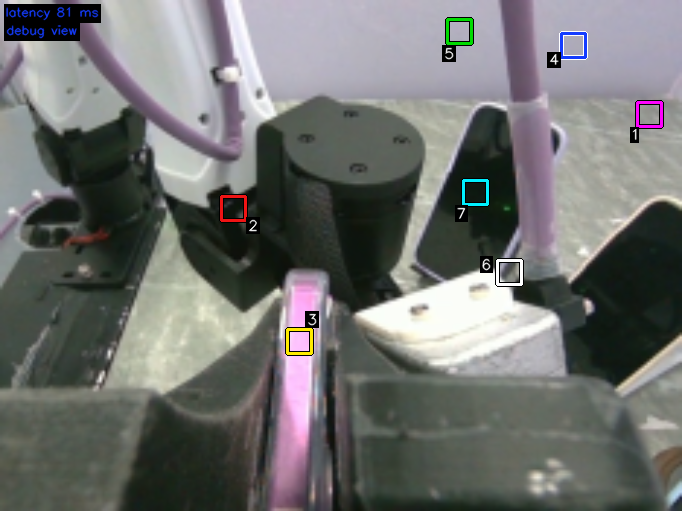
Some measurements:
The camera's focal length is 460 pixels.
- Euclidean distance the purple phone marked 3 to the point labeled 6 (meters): 0.322
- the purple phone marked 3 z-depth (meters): 0.102
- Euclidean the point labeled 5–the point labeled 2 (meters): 0.542
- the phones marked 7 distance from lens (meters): 0.376
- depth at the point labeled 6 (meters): 0.387
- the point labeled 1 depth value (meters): 0.661
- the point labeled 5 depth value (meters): 0.641
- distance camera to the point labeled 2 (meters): 0.237
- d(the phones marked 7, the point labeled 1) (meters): 0.463
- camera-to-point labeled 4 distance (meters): 0.663
